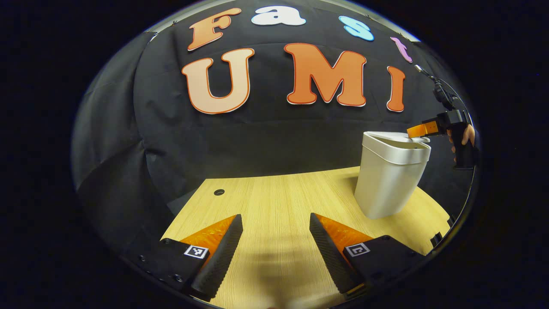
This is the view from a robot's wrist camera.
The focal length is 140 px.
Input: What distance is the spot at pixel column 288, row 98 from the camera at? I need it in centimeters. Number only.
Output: 46.8
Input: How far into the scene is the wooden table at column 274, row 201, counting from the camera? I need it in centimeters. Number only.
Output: 50.8
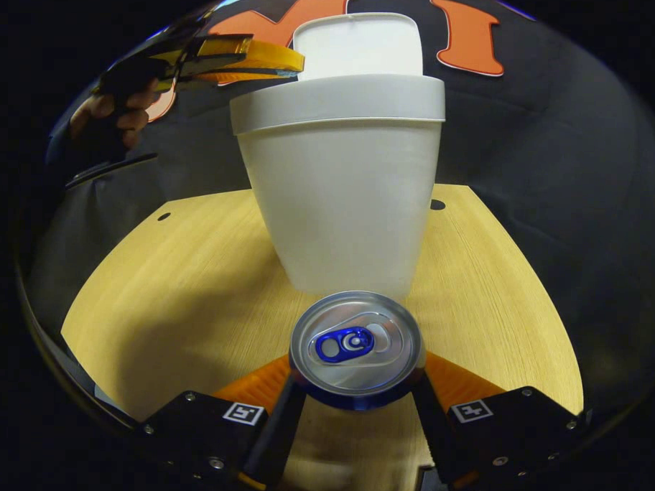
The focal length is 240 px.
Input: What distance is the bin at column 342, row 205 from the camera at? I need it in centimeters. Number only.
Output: 19.9
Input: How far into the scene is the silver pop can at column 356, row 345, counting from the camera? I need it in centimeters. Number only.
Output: 9.5
